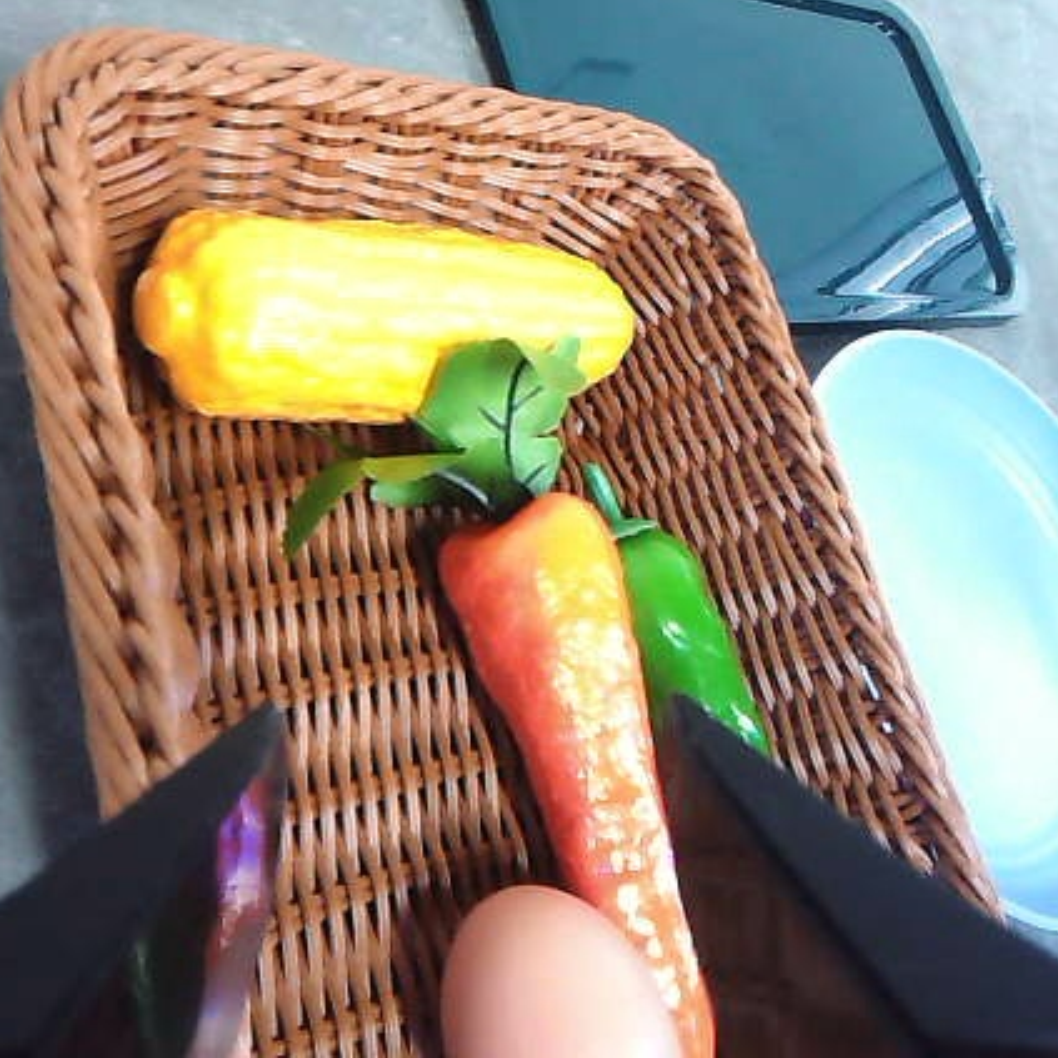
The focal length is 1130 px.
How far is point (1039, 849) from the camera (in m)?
0.39
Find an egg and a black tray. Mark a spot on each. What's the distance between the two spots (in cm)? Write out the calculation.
Egg: pixel (556, 976), depth ≈ 21.9 cm
Black tray: pixel (756, 133), depth ≈ 44.9 cm
Gap in the image plane ≈ 24.5 cm
Depth gap = 44.9 - 21.9 = 23.0 cm
Total distance = √(gap in the image plane² + depth gap²) = √(24.5² + 23.0²) = 33.6 cm
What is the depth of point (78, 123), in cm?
21.1
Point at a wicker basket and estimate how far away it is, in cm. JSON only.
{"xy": [73, 358], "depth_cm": 19.3}
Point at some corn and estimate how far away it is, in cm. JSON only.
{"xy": [333, 313], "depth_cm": 23.5}
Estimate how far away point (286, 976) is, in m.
0.23
